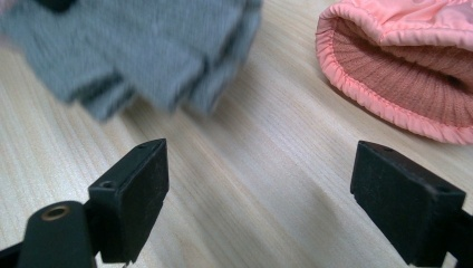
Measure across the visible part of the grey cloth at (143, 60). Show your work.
Real size ≈ 9.1 cm
Edges: (28, 60), (243, 60)
Apparent size = 243 - 28 = 215 px
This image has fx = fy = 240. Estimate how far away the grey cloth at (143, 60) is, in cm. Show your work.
Distance from the camera = focal length · real size / apparent size = 240 · 9.1 / 215 = 10.2 cm
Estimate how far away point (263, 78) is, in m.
0.153
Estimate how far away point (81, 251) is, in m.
0.046
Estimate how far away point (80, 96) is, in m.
0.100
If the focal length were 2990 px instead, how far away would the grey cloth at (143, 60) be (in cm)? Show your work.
Distance from the camera = focal length · real size / apparent size = 2990 · 9.1 / 215 = 126.6 cm
